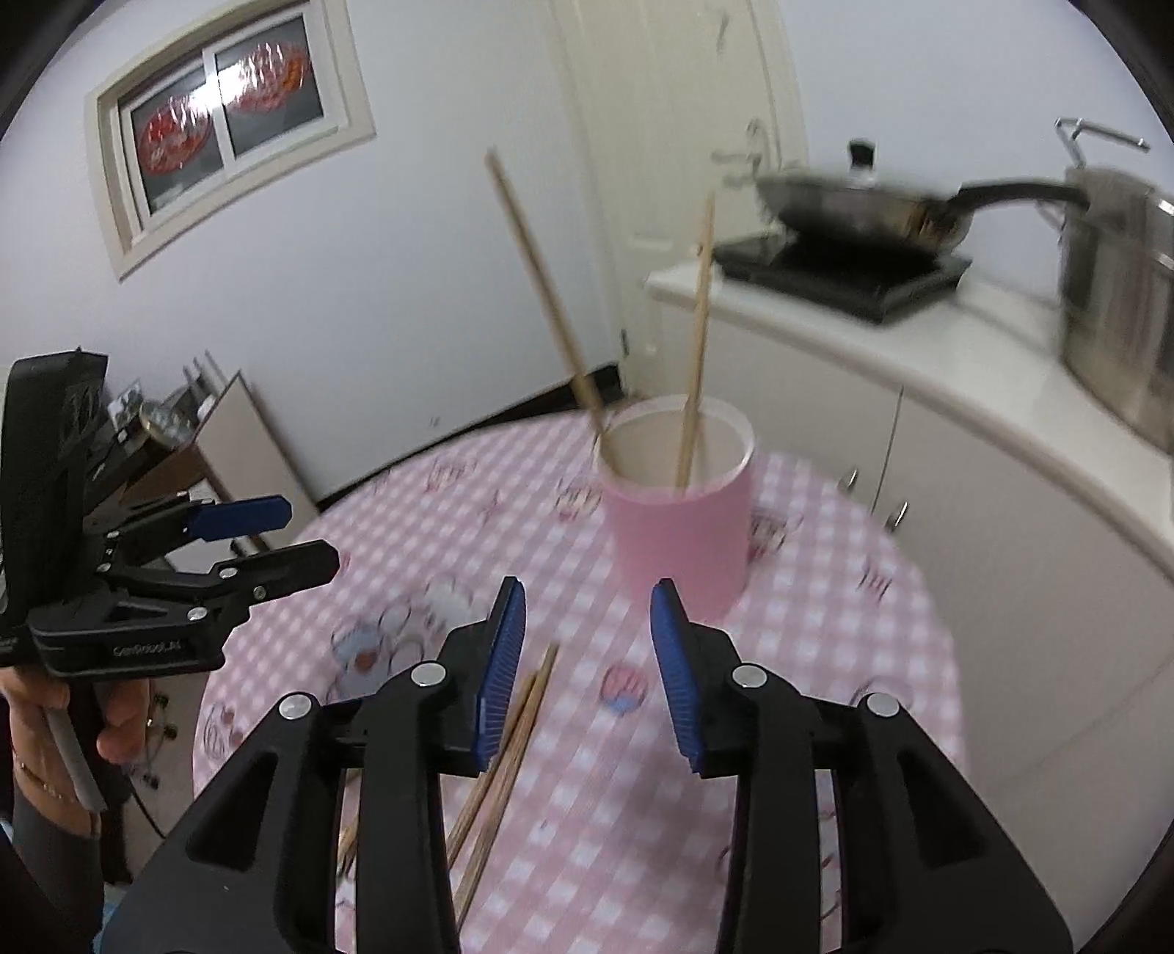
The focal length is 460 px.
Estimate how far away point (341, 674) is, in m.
0.269
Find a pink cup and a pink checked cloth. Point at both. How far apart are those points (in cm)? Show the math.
Pink cup: pixel (690, 538), depth ≈ 20.7 cm
Pink checked cloth: pixel (613, 846), depth ≈ 16.4 cm
Gap in the image plane ≈ 15.2 cm
Depth gap = 20.7 - 16.4 = 4.3 cm
Distance = √(gap in the image plane² + depth gap²) = √(15.2² + 4.3²) = 15.8 cm
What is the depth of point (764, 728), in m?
0.063
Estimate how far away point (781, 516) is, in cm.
30.9
